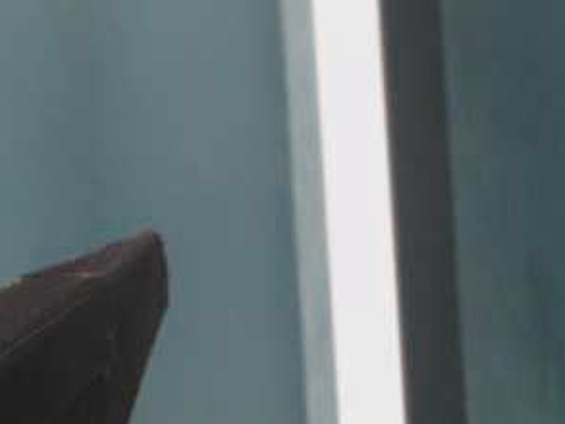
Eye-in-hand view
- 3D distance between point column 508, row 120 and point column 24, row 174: 13.3cm
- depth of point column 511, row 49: 33.1cm
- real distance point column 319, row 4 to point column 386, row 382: 10.4cm
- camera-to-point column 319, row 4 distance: 34.0cm
